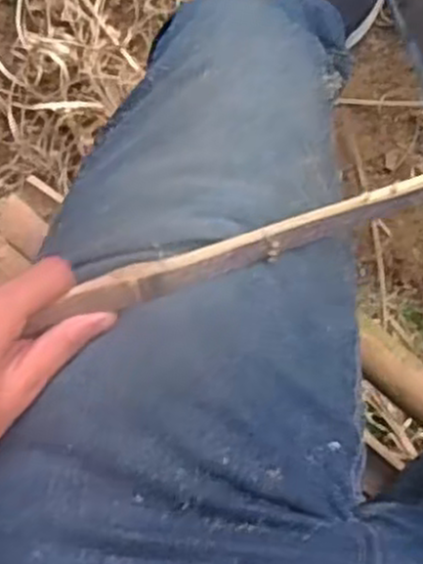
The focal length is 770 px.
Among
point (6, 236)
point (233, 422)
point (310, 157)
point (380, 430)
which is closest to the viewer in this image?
point (233, 422)

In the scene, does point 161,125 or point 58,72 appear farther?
point 58,72

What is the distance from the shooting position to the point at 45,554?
376 millimetres

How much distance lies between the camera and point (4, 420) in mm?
380

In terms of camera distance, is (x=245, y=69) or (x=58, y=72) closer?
(x=245, y=69)

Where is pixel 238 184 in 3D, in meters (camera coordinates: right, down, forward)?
(0.015, -0.052, 0.408)

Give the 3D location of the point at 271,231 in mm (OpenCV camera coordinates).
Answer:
(31, -26, 394)

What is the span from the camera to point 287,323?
0.41 m

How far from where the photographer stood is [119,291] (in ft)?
1.28

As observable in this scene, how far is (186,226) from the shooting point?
1.344ft

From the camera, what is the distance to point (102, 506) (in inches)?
14.99

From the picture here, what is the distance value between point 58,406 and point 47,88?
2.174 ft

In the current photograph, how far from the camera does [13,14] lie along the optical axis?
39.68 inches

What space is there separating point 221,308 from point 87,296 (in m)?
0.07

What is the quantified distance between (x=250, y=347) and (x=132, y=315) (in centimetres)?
6.3

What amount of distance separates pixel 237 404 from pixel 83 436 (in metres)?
0.08

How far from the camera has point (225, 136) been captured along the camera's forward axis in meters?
0.41

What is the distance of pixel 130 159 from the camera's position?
1.389 ft

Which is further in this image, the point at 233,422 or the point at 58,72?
the point at 58,72

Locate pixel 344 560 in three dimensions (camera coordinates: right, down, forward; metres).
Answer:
(0.066, 0.137, 0.392)

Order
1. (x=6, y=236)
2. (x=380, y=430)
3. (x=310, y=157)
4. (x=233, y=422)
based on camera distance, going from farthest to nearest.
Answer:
(x=380, y=430) > (x=6, y=236) > (x=310, y=157) > (x=233, y=422)

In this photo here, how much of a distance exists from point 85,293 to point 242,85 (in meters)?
0.14

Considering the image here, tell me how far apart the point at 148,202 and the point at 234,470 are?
143 millimetres
